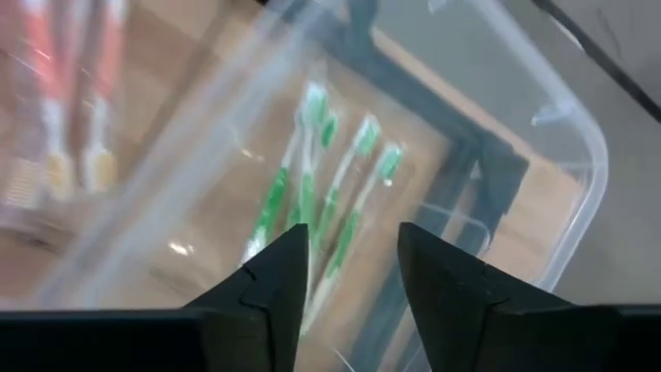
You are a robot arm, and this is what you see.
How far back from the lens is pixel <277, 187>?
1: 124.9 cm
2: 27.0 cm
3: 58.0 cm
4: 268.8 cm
2
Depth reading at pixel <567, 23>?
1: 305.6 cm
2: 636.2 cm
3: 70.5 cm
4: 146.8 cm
4
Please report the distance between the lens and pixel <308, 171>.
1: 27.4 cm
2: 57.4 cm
1
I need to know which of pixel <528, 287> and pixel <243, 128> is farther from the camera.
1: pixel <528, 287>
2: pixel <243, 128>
2
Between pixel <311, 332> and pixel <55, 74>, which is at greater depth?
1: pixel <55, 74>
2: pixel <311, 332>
2
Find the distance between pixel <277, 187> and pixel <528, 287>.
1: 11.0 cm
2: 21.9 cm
2
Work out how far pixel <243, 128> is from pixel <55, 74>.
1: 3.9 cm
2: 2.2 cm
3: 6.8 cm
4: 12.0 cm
4
